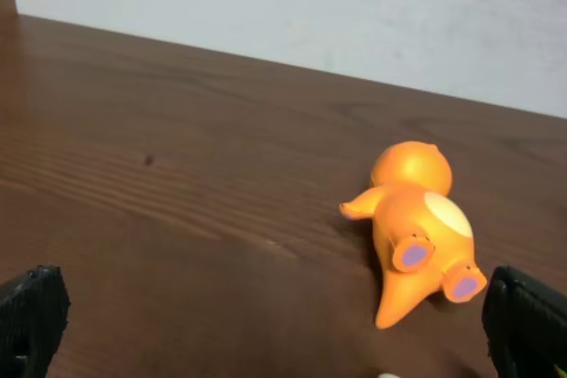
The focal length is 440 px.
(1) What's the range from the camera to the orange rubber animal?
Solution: About 26.1 cm.
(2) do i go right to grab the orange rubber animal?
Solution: Yes.
